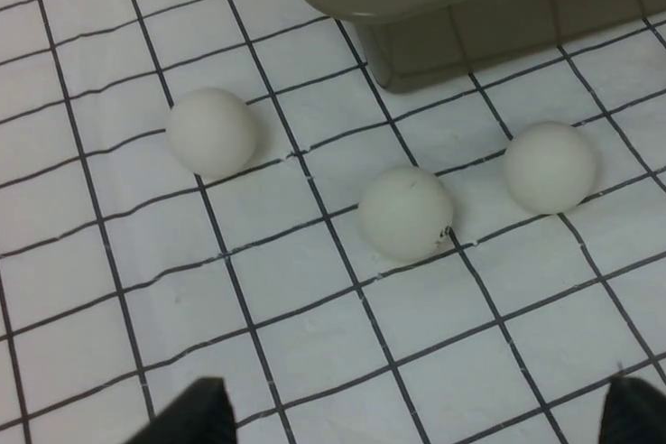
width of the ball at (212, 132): 0.040 metres
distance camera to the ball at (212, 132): 0.362 metres
